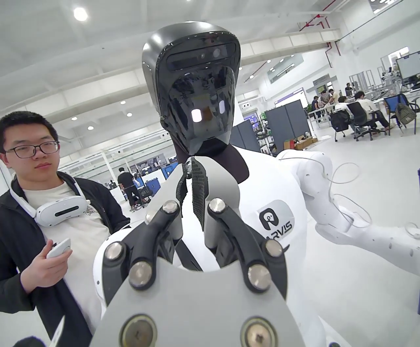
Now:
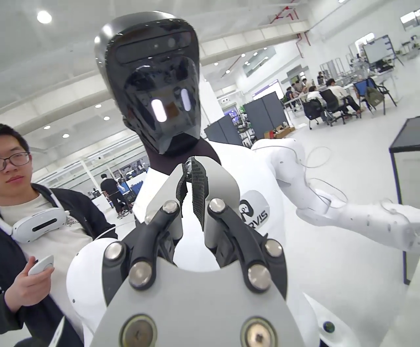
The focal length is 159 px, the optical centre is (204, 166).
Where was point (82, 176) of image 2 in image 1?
[101, 167]
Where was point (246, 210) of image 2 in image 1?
[272, 219]
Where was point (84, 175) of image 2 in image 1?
[104, 166]
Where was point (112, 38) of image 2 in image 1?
[164, 48]
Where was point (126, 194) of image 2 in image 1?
[140, 188]
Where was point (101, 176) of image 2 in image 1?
[119, 170]
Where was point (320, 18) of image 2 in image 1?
[353, 28]
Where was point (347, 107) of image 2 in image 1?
[376, 122]
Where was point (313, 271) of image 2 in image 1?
[323, 291]
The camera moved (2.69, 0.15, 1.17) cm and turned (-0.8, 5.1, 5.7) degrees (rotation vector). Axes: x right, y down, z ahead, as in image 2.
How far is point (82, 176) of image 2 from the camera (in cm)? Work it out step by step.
In image 1: (101, 167)
Lens distortion: small
Corrected for the turn = (101, 167) rotated by (0.8, -5.1, -5.7) degrees = (80, 176)
Disparity in x = 80 - 82 = -2 px, too small to triangulate
Depth by eye: about 571.3 cm
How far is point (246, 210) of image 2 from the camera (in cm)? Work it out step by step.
In image 1: (272, 219)
Lens distortion: small
Corrected for the turn = (272, 219) rotated by (0.8, -5.1, -5.7) degrees = (260, 209)
Disparity in x = 260 - 246 = 14 px
Pixels from centre = 260 - 204 = 56 px
Depth = (focal length * move right - pixels from centre * move ahead) / disparity = (159 * 2.69 - 56 * 1.17) / 14 = (427.71 - 65.52) / 14 = 362.19 / 14 = 25.9 cm
